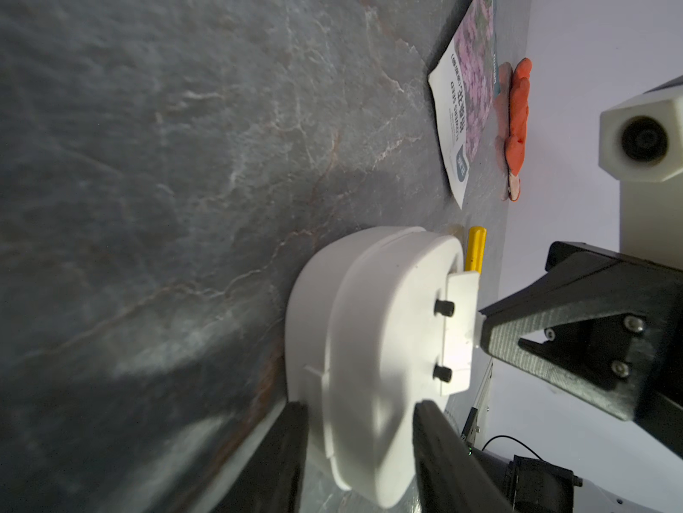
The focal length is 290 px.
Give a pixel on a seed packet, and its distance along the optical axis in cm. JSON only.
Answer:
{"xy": [468, 101], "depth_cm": 21.6}

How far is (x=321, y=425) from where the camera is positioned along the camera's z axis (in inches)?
3.50

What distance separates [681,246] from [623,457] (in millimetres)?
744

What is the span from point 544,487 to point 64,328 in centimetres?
47.0

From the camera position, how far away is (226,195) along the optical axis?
7.9cm

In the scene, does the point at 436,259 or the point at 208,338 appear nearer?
the point at 208,338

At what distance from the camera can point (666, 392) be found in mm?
107

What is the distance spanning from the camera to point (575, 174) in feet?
1.692

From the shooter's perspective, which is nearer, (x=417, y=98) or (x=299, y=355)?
(x=299, y=355)

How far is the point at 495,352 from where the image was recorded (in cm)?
11.9

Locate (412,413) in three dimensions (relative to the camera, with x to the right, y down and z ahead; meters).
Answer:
(0.025, 0.050, 0.099)

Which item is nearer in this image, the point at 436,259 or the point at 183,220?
the point at 183,220

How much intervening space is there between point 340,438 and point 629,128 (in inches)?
6.26

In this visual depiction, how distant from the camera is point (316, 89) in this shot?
100mm

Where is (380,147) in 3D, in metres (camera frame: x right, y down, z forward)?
(0.019, -0.049, 0.137)

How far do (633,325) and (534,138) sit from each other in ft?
1.847

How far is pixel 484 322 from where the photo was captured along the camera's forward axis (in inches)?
4.69

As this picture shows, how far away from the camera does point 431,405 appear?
0.088 metres
